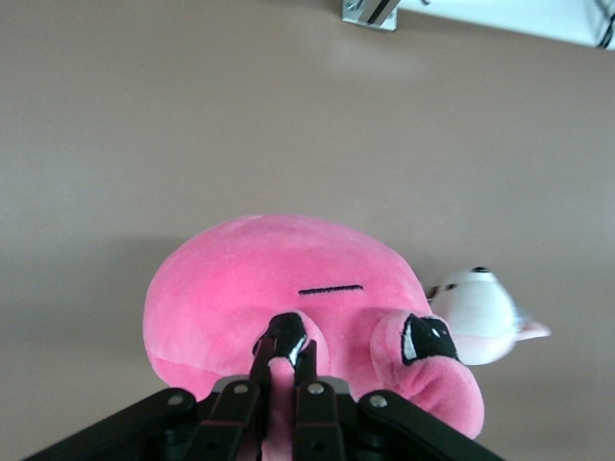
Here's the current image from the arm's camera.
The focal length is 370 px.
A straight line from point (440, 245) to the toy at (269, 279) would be 0.406 meters long.
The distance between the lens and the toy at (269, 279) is 0.201 meters.
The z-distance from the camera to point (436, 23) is 0.538 meters.
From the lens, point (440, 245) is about 0.546 meters away.
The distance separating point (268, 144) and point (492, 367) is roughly 0.472 meters.
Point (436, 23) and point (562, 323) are 0.504 meters apart.
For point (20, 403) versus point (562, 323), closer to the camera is point (20, 403).
